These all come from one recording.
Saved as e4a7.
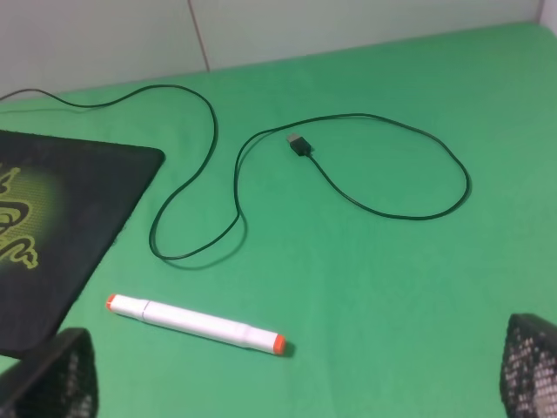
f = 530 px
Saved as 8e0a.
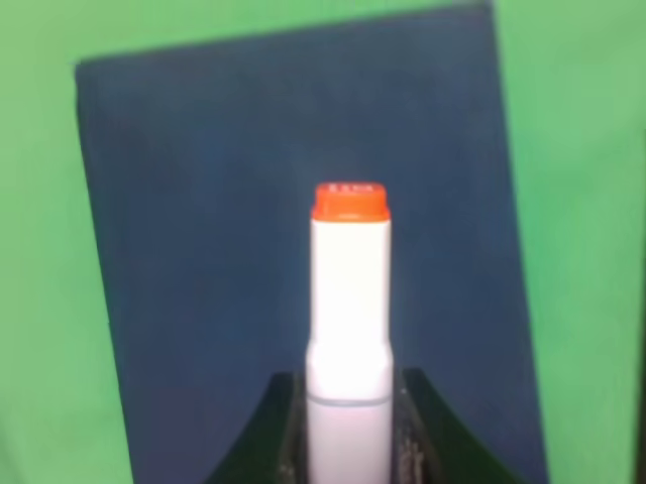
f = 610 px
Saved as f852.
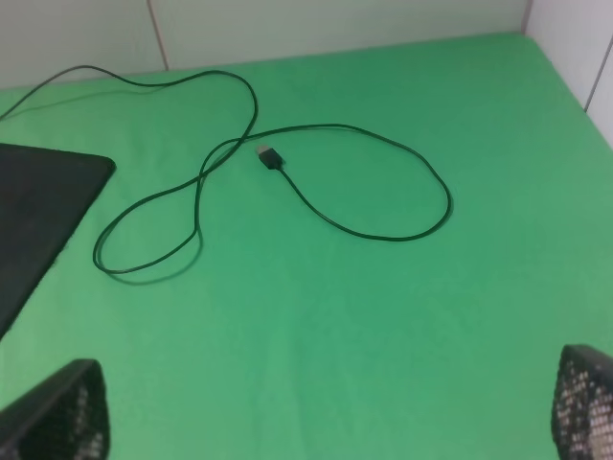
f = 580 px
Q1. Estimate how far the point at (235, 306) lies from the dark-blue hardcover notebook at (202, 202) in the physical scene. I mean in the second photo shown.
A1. 4.3 centimetres

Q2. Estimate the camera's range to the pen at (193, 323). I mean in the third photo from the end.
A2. 41.1 centimetres

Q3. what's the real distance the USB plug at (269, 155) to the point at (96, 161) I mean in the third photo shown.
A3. 16.8 centimetres

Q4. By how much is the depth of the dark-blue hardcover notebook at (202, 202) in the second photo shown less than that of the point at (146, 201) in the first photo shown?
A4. 29.7 centimetres

